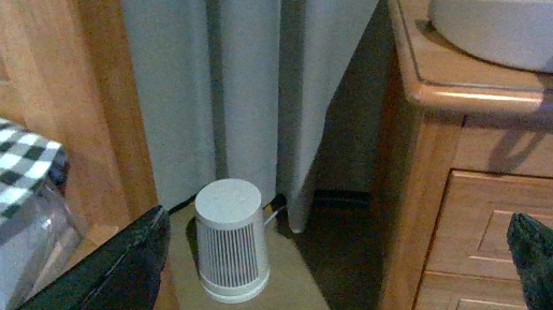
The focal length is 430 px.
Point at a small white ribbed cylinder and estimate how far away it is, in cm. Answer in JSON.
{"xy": [231, 240], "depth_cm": 70.6}
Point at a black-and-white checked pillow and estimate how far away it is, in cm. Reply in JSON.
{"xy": [0, 178], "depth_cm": 27.1}
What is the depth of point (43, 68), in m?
0.28
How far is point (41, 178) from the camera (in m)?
0.28
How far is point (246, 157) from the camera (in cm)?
80.0
